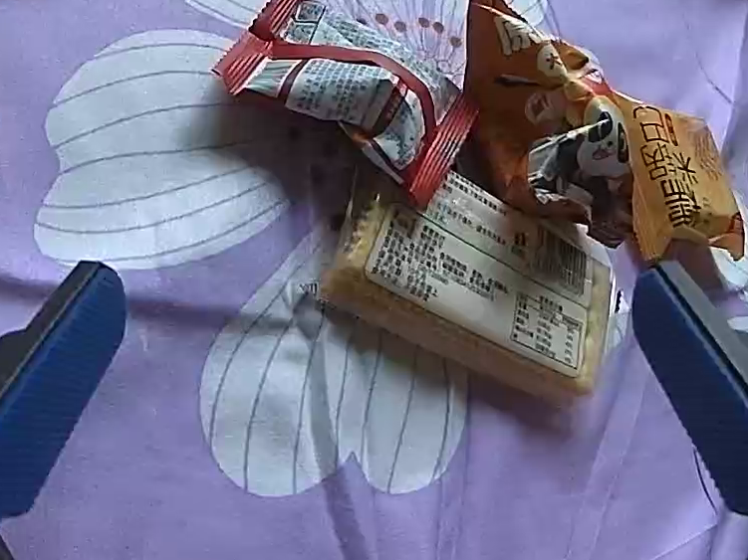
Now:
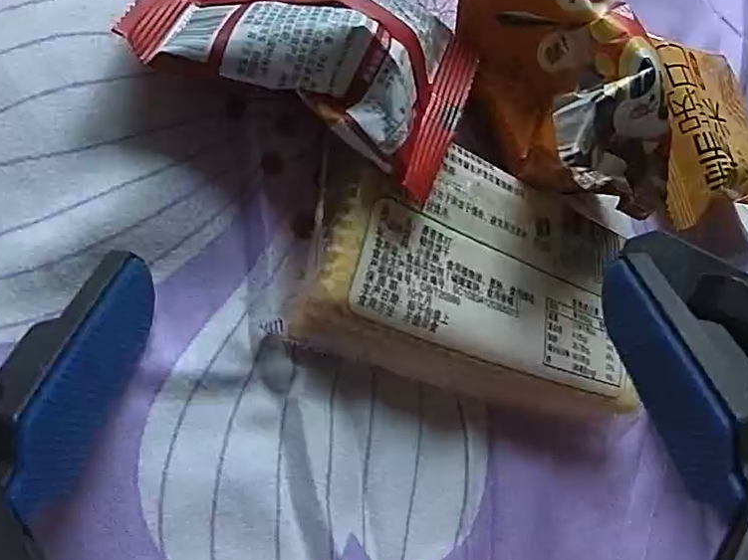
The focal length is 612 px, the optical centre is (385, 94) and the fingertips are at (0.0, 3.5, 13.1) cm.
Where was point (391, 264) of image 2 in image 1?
[398, 248]
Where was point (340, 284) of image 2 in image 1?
[359, 258]
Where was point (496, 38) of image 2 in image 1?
[493, 95]
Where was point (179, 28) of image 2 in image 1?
[257, 73]
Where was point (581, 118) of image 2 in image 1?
[547, 154]
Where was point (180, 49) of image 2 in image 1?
[258, 87]
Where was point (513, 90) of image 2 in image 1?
[505, 135]
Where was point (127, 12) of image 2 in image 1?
[221, 59]
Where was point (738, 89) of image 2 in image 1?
[718, 148]
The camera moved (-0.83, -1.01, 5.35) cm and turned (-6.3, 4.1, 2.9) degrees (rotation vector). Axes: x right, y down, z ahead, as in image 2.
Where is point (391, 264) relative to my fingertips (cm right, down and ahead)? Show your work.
In image 1: (398, 248)
Lens distortion: small
With the camera's turn undone = (398, 248) rotated by (6.3, -4.1, -2.9) degrees = (360, 178)
Disparity in y = 178 − 264 = -86 px
Pixels from centre = 178 − 94 = 84 px
Depth = (focal length × move down − pixels from centre × move ahead) ÷ disparity = (612 × (-1.01) − 84 × 5.35) ÷ (-86) = (-618.12 − 449.4) ÷ (-86) = -1067.52 ÷ (-86) = 12.4 cm
Right of the camera = (x − centre x) × depth ÷ focal length = (391 − 385) × 12.4 ÷ 612 = 0.1 cm
Down from the camera = (y − centre y) × depth ÷ focal length = (264 − 94) × 12.4 ÷ 612 = 3.4 cm
Offset = (right, down, depth) − fingertips = (0.1, 3.4, 12.4) − (0.0, 3.5, 13.1) = (0.1, -0.1, -0.7) cm
Would the fingertips close on that exact spot? yes
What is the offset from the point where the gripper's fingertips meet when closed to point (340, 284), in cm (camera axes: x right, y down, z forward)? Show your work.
In image 1: (359, 258)
Lens distortion: small
With the camera's turn undone = (359, 258) rotated by (6.3, -4.1, -2.9) degrees = (323, 190)
Disparity in y = 190 − 284 = -94 px
Pixels from centre = 190 − 94 = 96 px
Depth = (focal length × move down − pixels from centre × move ahead) ÷ disparity = (612 × (-1.01) − 96 × 5.35) ÷ (-94) = (-618.12 − 513.6) ÷ (-94) = -1131.72 ÷ (-94) = 12.0 cm
Right of the camera ≈ -0.9 cm
Down from the camera ≈ 3.9 cm
Offset = (right, down, depth) − fingertips = (-0.9, 3.9, 12.0) − (0.0, 3.5, 13.1) = (-0.9, 0.4, -1.1) cm
Would the fingertips close on that exact spot? yes
